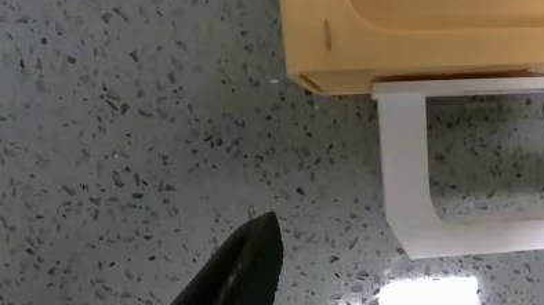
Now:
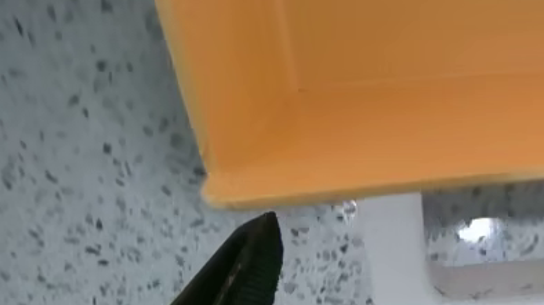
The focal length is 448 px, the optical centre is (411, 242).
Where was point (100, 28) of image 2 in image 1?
out of view
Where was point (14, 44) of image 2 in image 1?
out of view
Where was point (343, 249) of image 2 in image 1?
out of view
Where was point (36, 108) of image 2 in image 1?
out of view
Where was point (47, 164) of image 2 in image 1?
out of view
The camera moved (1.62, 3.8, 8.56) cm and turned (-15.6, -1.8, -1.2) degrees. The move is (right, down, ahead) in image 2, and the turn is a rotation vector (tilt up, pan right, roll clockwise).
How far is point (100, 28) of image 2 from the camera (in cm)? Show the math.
Match in image 1: out of view, so can't triangulate
Depth by eye ≈ 11.2 cm
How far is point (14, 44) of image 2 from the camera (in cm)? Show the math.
Match in image 1: out of view, so can't triangulate
Depth by eye ≈ 11.2 cm
